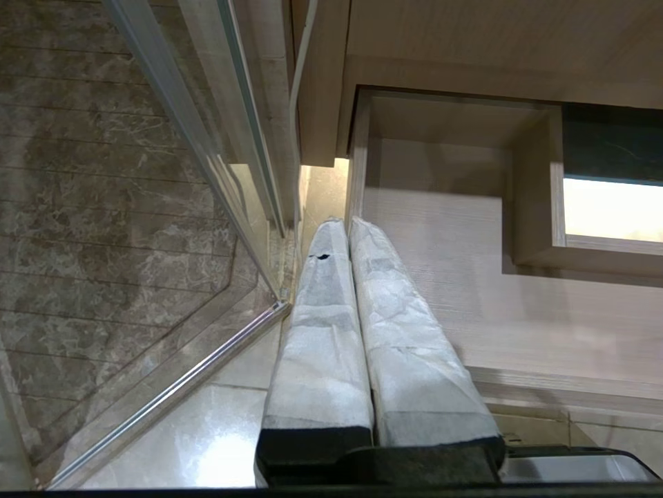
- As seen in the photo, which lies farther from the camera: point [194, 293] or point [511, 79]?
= point [194, 293]
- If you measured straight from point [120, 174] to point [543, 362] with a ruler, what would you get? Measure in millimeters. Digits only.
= 866
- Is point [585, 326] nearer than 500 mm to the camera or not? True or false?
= False.
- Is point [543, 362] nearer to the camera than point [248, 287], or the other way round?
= point [543, 362]
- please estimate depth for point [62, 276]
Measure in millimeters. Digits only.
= 867
